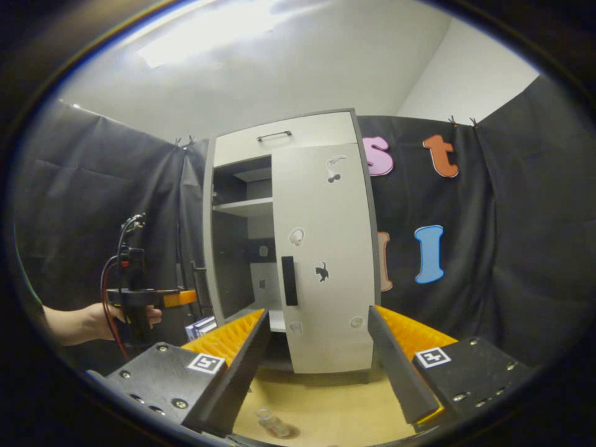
Q: Along the camera's optical axis, how much farther is the spot at x=359, y=107 than the spot at x=482, y=193? Answer in a sentence.
A: Behind the spot at x=482, y=193, at a greater camera distance, sits the spot at x=359, y=107, by 1.446 meters.
Q: Along the camera's optical axis, how much farther is the spot at x=297, y=148 than the spot at x=362, y=297? Answer in a sentence.
A: Behind the spot at x=362, y=297, at a greater camera distance, sits the spot at x=297, y=148, by 0.093 meters.
Q: what is distance of the spot at x=332, y=357 to the camera
Answer in a sentence.
A: The estimated depth of the spot at x=332, y=357 from the camera is 0.486 meters.
Q: Work out how far the spot at x=332, y=357 is from the spot at x=362, y=297. Answer in a sentence.
A: In the real scene, the spot at x=332, y=357 and the spot at x=362, y=297 are separated by 0.258 meters, point to point.
Q: Measure how far the spot at x=359, y=107 and the spot at x=482, y=193 are from each other. Answer in a sentence.
A: As the crow flies, the spot at x=359, y=107 to the spot at x=482, y=193 is 2.174 meters.
Q: What distance is the spot at x=328, y=333 from the camera at? Answer in a sentence.
A: From the lens, the spot at x=328, y=333 is about 0.500 meters away.
Q: What's the depth of the spot at x=370, y=189 in this frame? Answer in a sentence.
A: From where the picture was taken, the spot at x=370, y=189 is about 0.519 meters away.
